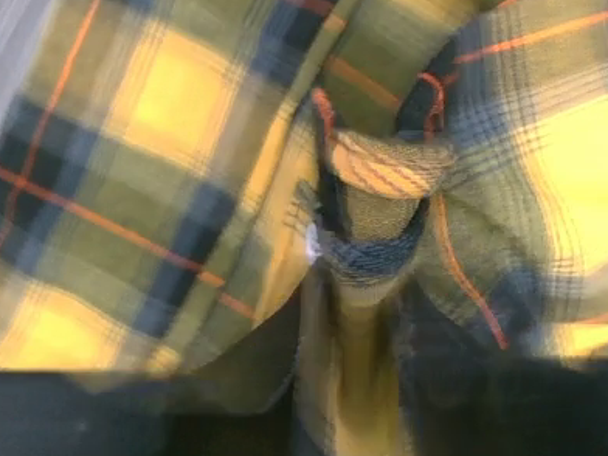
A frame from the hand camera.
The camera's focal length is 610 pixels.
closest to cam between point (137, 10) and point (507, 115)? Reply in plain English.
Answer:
That would be point (507, 115).
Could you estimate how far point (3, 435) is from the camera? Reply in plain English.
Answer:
Somewhere near 3.4 cm.
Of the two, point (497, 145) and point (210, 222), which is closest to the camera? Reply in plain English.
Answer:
Point (497, 145) is closer.
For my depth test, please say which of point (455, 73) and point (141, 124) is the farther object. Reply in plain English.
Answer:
Point (141, 124), I'd say.
